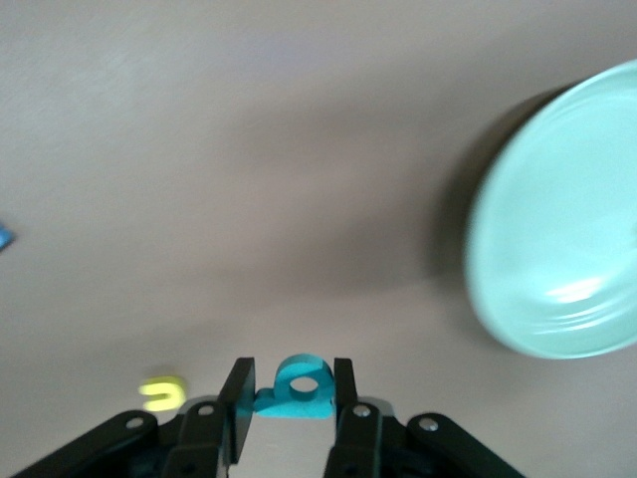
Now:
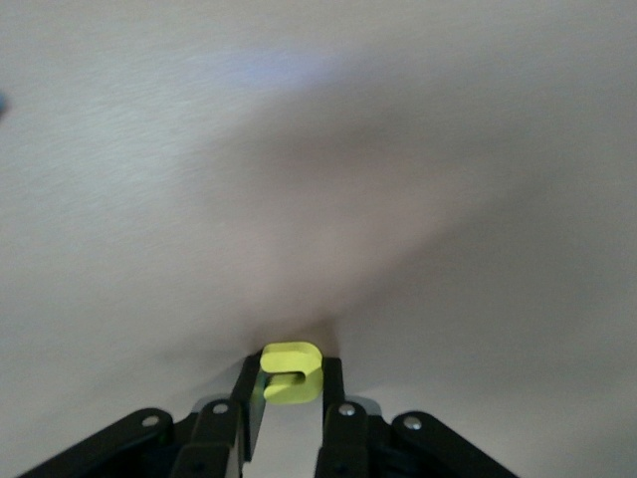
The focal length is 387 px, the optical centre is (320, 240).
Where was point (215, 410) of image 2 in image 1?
on the gripper
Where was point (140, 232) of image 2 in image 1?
[87, 309]
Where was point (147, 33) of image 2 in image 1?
[102, 211]
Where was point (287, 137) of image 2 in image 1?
[178, 270]
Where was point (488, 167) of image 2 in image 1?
[289, 295]
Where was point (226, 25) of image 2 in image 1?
[148, 213]
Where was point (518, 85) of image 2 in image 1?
[306, 258]
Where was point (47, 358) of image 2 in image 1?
[16, 372]
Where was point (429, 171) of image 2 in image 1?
[257, 294]
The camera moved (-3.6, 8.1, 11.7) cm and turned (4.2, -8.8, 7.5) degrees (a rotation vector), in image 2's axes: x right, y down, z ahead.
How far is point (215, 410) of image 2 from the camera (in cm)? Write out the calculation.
Match in image 1: it moves with the camera, so can't triangulate
Depth by eye ≈ 11.6 cm
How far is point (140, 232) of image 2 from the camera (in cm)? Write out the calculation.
Match in image 1: (87, 309)
Lens distortion: small
With the camera's turn undone = (87, 309) rotated by (-4.2, 8.8, -7.5) degrees = (170, 357)
Shift in y = 357 - 232 = 125 px
Pixels from centre = 357 - 240 = 117 px
Depth = (focal length * move down - pixels from centre * move ahead) / shift = (387 * 8.1 - 117 * 11.7) / 125 = (3134.7 - 1368.9) / 125 = 1765.8 / 125 = 14.1 cm
